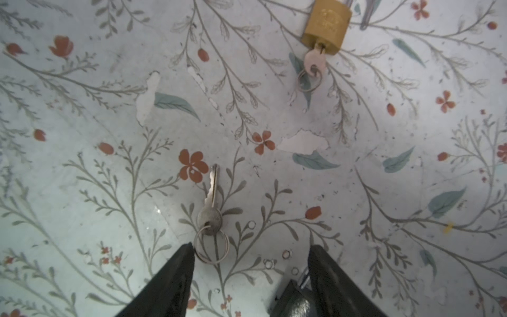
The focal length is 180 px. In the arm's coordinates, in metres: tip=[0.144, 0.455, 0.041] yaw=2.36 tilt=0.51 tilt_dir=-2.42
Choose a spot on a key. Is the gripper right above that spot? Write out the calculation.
Key: at (210, 216)
Where the gripper would land: (249, 240)
Gap right in the image ≈ -0.025 m
Gap up in the image ≈ 0.015 m
Image right, in the arm's axes = (cos(yaw), sin(yaw)) = (cos(2.36), sin(2.36)) = (-0.710, 0.704)
Image up, in the arm's axes = (-sin(yaw), cos(yaw)) = (-0.704, -0.710)
Move = gap right · image right + gap up · image up = -0.025 · (-0.710, 0.704) + 0.015 · (-0.704, -0.710) = (0.007, -0.028) m
Target = tip + move = (0.144, 0.455) + (0.007, -0.028) = (0.151, 0.427) m
Distance to move = √(0.007² + (-0.028)²) = 0.029 m
Lined up (within 0.02 m)? 0.029 ≥ 0.02, so no
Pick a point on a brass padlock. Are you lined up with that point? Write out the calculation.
Brass padlock: at (331, 13)
Where the gripper would land: (249, 240)
Gap right in the image ≈ 0.050 m
Gap up in the image ≈ 0.129 m
Image right, in the arm's axes = (cos(yaw), sin(yaw)) = (cos(2.36), sin(2.36)) = (-0.710, 0.704)
Image up, in the arm's axes = (-sin(yaw), cos(yaw)) = (-0.704, -0.710)
Move = gap right · image right + gap up · image up = 0.050 · (-0.710, 0.704) + 0.129 · (-0.704, -0.710) = (-0.126, -0.056) m
Target = tip + move = (0.144, 0.455) + (-0.126, -0.056) = (0.018, 0.399) m
Distance to move = √((-0.126)² + (-0.056)²) = 0.138 m
Lined up (within 0.02 m)? 0.138 ≥ 0.02, so no
